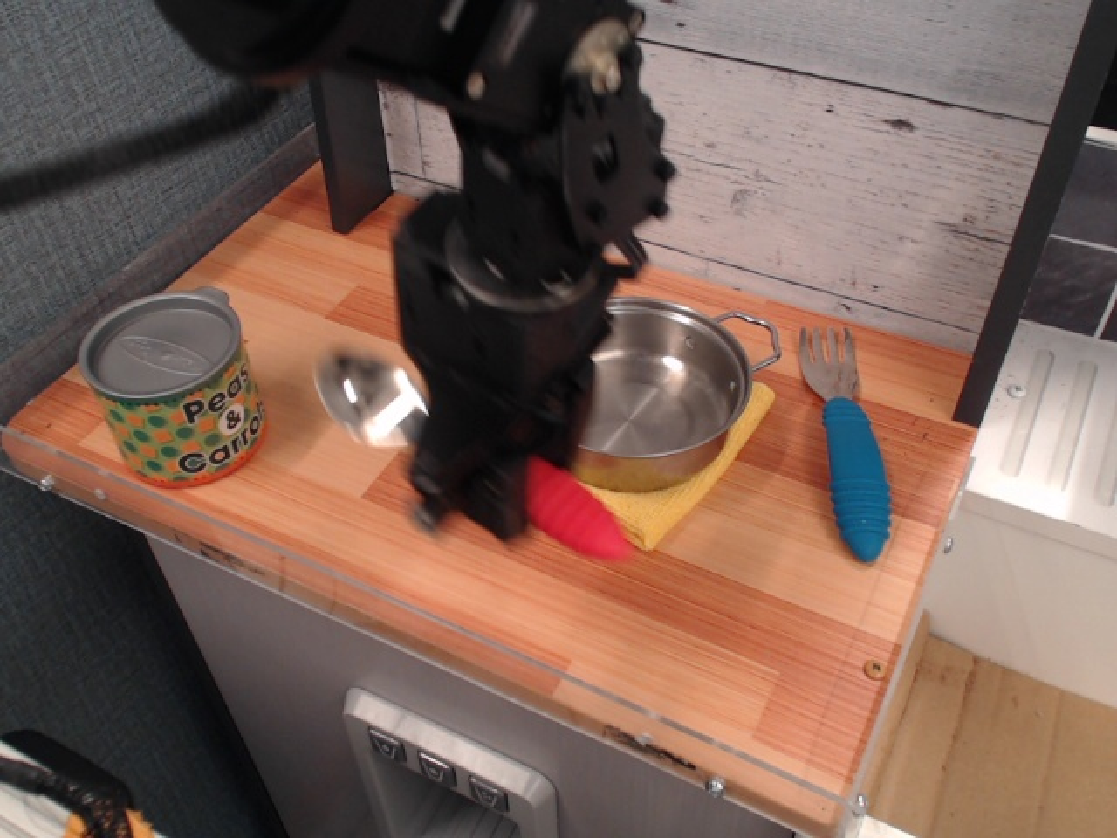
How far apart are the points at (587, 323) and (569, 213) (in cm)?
8.1
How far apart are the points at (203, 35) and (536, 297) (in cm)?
12.3
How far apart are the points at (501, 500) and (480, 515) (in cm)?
3.4
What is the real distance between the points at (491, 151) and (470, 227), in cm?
2.8
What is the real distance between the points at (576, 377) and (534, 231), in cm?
8.8
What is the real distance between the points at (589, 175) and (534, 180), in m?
0.014
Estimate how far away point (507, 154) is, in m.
0.255
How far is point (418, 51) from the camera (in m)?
0.191
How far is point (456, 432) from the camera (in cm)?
30.0
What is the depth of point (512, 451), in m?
0.316
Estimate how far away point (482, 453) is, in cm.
31.2
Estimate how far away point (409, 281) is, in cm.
29.9
